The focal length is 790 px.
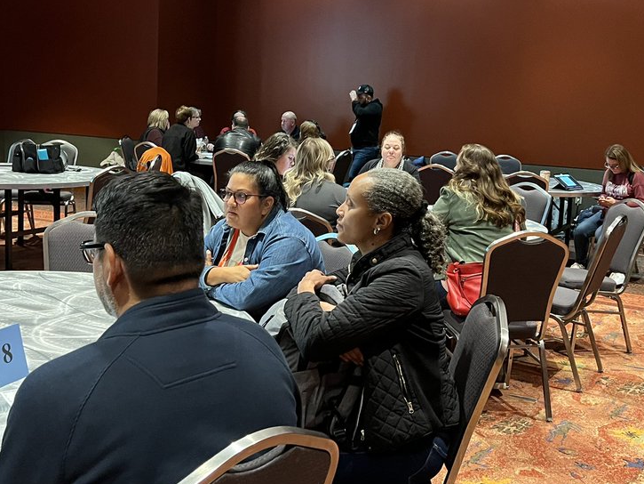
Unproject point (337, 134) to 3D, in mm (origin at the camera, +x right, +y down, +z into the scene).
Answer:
(218, -1554, 11402)

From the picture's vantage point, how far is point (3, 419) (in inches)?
68.2

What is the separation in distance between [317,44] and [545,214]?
6149 mm

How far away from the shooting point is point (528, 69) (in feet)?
33.0

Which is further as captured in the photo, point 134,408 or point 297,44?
point 297,44

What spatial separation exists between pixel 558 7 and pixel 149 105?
566 cm

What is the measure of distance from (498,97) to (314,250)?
798 cm

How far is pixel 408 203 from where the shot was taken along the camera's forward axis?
230 centimetres

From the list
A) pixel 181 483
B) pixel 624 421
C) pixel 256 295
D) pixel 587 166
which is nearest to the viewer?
pixel 181 483

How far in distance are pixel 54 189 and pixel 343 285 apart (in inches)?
174

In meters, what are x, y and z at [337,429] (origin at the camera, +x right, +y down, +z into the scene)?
(0.04, 0.49, 2.13)

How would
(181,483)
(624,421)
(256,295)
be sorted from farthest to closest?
(624,421)
(256,295)
(181,483)

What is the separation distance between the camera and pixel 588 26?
968cm

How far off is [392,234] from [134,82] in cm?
958

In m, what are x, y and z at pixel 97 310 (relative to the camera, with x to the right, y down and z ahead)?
(-0.72, 0.22, 2.57)

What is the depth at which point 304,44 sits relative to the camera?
11.4 metres

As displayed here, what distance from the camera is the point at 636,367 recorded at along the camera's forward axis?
15.7ft

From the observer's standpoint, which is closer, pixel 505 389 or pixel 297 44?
pixel 505 389

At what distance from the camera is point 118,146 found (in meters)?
11.3

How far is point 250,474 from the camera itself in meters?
1.21

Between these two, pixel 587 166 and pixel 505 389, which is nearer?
pixel 505 389

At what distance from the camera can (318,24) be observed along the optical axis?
11307mm

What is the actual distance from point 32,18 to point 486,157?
9.93m
